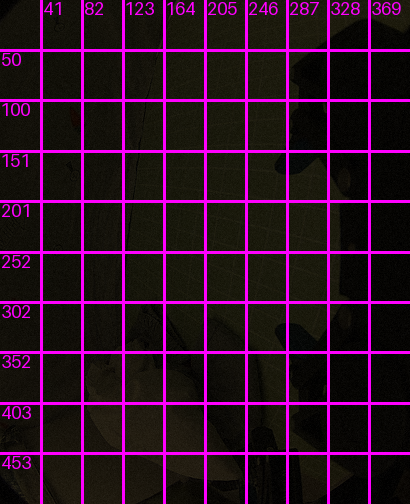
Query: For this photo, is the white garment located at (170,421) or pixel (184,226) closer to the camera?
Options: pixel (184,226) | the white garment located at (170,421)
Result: the white garment located at (170,421)
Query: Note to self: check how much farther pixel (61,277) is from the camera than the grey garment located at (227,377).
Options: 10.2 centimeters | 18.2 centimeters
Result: 18.2 centimeters
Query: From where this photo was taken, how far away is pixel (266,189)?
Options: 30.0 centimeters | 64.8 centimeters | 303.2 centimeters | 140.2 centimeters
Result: 30.0 centimeters
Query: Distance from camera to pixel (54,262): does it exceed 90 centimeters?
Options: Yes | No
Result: No
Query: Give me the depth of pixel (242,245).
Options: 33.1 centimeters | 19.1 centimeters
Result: 33.1 centimeters
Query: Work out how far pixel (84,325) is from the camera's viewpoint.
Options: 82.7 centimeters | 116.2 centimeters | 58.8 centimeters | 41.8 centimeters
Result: 58.8 centimeters
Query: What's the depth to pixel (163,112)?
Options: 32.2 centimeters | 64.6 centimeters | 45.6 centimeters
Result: 45.6 centimeters
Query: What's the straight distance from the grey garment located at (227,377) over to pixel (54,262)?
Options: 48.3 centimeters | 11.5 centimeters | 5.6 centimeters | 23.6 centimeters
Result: 48.3 centimeters
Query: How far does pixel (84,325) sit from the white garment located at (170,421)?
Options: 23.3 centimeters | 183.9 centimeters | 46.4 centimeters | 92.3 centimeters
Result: 46.4 centimeters
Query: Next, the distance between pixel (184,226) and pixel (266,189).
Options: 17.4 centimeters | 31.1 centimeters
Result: 17.4 centimeters
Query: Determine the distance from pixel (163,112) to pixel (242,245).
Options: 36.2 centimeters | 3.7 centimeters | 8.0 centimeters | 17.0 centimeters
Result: 36.2 centimeters
